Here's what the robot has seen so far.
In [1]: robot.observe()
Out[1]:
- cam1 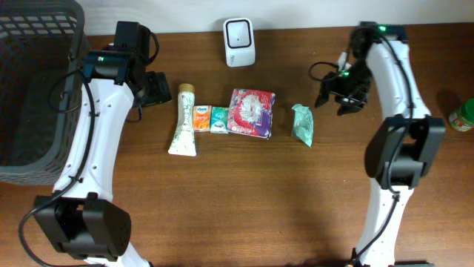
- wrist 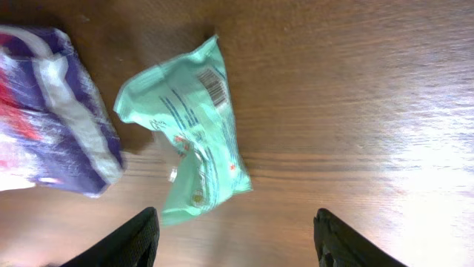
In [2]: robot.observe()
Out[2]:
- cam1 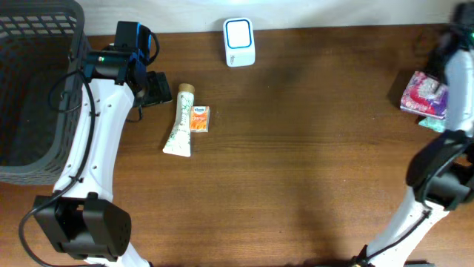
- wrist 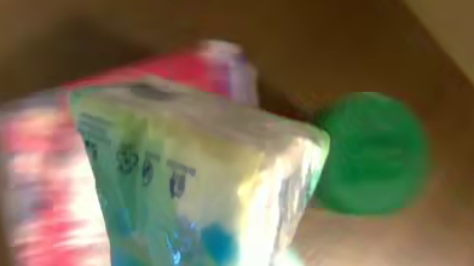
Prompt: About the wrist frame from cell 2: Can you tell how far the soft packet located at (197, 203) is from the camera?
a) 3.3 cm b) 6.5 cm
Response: b

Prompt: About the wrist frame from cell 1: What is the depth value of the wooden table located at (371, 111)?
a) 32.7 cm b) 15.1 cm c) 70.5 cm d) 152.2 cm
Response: b

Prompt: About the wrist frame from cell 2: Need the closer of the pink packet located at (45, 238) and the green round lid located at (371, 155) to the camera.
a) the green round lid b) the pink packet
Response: b

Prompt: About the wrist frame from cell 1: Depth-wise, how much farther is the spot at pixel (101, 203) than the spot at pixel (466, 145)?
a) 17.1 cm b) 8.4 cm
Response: a

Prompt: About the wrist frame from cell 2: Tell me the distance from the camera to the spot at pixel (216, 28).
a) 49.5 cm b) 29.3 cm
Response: b

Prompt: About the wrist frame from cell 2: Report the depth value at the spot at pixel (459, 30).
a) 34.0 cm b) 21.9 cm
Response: a

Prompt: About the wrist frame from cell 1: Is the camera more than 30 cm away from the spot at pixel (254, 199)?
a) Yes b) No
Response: b

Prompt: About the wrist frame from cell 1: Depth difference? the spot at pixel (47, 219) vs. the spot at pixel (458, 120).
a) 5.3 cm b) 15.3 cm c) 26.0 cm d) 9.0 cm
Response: c

